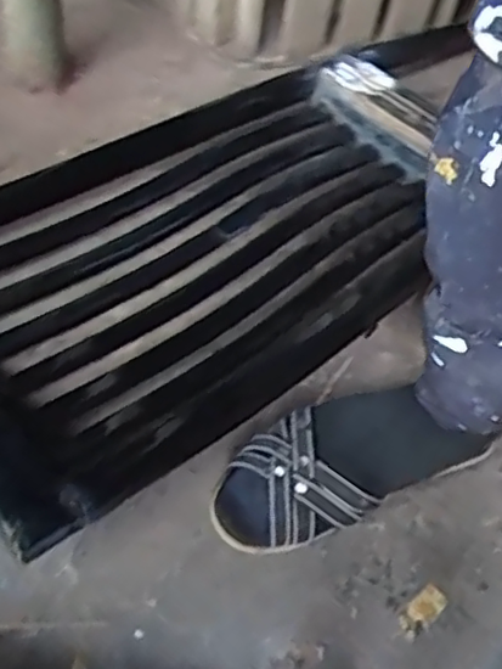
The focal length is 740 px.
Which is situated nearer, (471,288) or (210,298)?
(471,288)

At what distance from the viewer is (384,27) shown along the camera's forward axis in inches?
42.95

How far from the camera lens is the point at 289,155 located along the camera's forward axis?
0.881 m

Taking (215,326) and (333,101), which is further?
(333,101)

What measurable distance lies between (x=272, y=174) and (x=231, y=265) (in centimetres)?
14.3

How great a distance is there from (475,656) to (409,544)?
96mm

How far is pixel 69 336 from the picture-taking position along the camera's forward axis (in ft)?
2.421

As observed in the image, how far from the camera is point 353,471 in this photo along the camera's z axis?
0.609 m

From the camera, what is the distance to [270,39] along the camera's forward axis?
1033mm

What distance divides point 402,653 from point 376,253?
386 millimetres

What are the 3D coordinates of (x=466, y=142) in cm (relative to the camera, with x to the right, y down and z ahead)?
(13.6, -12.1, 47.6)

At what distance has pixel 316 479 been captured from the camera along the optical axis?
0.610 m

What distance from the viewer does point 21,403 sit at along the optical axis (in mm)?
673

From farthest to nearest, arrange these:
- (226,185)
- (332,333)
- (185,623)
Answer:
(226,185) > (332,333) > (185,623)

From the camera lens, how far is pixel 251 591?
0.599 metres

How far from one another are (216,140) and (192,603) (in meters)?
0.530

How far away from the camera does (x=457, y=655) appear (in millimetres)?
583

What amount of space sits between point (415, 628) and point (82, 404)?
1.115 ft

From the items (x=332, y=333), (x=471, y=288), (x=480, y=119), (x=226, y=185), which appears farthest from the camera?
(x=226, y=185)

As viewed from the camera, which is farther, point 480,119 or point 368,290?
point 368,290

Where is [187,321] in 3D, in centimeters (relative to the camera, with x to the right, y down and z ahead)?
(-6.5, -1.3, 75.1)

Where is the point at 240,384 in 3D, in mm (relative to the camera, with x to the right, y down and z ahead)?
(-11, 45, 667)

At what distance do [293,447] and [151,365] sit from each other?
0.561 ft
